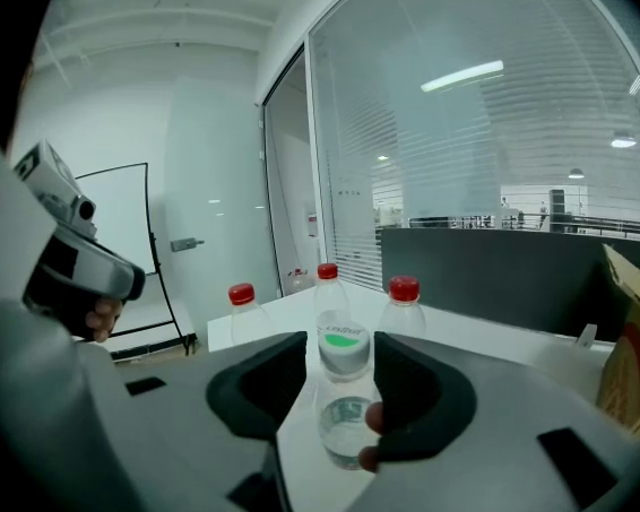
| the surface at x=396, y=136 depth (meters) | 0.498 |
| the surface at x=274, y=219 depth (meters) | 1.678 |
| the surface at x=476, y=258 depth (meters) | 0.330 |
